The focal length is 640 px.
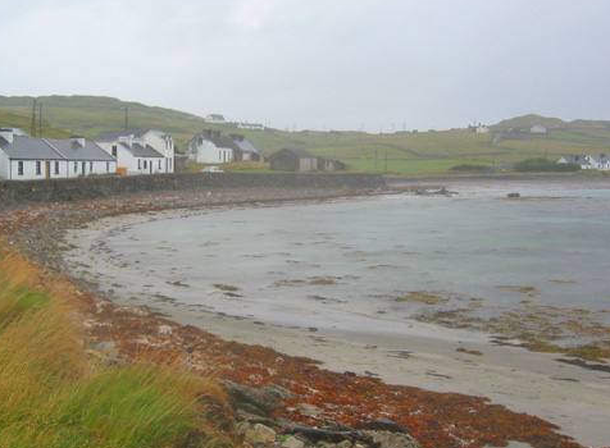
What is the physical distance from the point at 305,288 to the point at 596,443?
12275 mm

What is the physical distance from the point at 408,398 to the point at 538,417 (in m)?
1.67

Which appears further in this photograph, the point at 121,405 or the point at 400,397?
the point at 400,397

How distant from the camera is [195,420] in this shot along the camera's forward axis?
205 inches

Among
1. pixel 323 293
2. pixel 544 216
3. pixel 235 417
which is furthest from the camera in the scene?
pixel 544 216

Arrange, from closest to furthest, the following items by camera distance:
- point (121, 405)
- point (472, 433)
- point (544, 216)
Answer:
point (121, 405)
point (472, 433)
point (544, 216)

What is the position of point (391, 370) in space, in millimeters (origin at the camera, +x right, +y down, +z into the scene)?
(1420, 2419, 10688)

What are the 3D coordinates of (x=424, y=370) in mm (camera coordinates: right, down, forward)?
(1994, 2449, 10850)

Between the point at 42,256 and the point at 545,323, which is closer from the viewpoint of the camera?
the point at 545,323

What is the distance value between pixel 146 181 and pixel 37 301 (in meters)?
51.6

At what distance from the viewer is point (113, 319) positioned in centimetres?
1196

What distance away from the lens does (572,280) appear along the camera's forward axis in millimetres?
21891

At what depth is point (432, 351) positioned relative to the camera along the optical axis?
12.4m

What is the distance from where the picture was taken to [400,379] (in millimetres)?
10136

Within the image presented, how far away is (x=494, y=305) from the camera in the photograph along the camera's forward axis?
17.7 m

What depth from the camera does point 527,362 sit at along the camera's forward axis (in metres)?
11.8

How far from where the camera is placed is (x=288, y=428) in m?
6.10

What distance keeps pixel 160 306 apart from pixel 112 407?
10795 mm

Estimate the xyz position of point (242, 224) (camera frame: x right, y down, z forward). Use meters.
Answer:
(-3.95, 0.04, 40.32)

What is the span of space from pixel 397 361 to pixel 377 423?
4816 millimetres

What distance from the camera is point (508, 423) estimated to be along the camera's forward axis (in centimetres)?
814

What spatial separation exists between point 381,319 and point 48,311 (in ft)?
31.3
